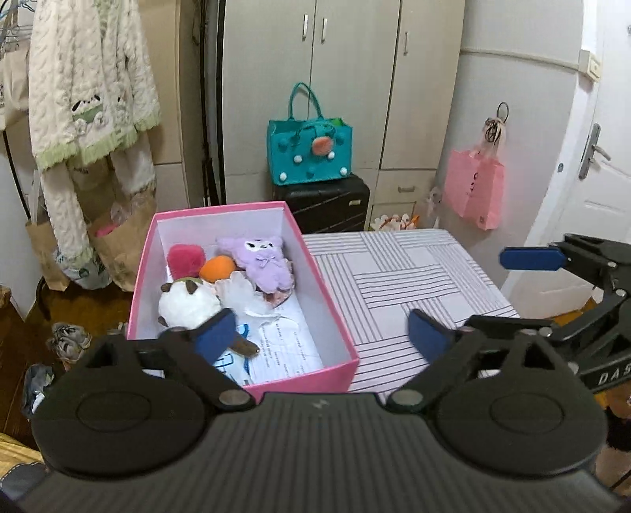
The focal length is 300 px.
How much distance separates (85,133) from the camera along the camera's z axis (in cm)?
56.6

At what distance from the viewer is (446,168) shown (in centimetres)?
128.7

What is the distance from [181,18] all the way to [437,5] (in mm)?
1025

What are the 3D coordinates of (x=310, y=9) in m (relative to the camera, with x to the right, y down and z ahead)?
(-0.025, -0.821, 0.792)

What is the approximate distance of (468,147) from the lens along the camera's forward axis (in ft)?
3.675

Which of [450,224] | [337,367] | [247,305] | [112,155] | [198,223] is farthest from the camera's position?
[450,224]

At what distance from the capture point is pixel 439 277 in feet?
1.584

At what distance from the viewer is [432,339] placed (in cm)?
10.5

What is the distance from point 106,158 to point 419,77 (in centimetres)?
136.3

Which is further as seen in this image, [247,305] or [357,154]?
[357,154]

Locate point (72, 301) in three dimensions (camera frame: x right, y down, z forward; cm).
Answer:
(-119.7, 28.1, 104.2)

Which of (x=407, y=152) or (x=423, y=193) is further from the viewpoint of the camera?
(x=423, y=193)

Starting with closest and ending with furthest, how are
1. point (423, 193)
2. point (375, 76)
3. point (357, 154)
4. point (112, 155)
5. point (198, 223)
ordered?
point (198, 223) → point (112, 155) → point (375, 76) → point (357, 154) → point (423, 193)

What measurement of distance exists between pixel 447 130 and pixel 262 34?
3.092ft

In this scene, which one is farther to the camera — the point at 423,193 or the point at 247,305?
the point at 423,193

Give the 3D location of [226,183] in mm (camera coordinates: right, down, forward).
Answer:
(-358, -235, 1097)

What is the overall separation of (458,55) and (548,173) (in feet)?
2.259

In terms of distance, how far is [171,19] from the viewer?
2.435 feet

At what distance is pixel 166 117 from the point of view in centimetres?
97.2

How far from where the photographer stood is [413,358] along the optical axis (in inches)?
13.61

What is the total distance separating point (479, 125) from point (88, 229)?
5.271ft

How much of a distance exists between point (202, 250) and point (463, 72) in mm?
1321

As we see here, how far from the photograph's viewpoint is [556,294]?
42.22 inches
